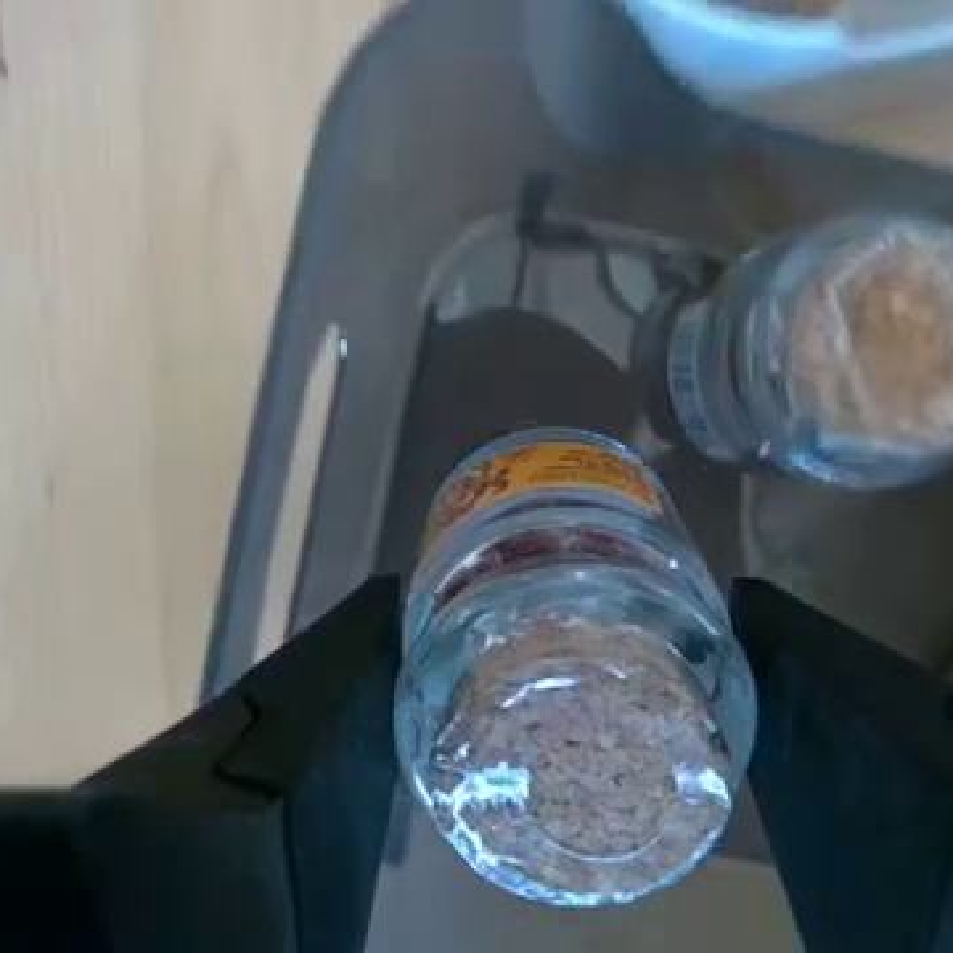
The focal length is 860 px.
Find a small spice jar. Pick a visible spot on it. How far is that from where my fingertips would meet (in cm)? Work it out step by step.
Where the fingertips would meet: at (573, 618), depth ≈ 10.9 cm
Small spice jar: at (575, 692), depth ≈ 7.9 cm
Ahead = object depth − fingertip depth = 7.9 − 10.9 = -3.0 cm
Right of the fingertips ≈ -0.3 cm
Down from the fingertips ≈ 0.2 cm
Straight-line distance = √(ahead² + right² + down²) = √((-3.0)² + (-0.3)² + 0.2²) = 3.0 cm
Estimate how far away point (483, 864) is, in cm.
8.3
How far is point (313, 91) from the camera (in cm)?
16.7
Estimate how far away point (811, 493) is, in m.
0.176
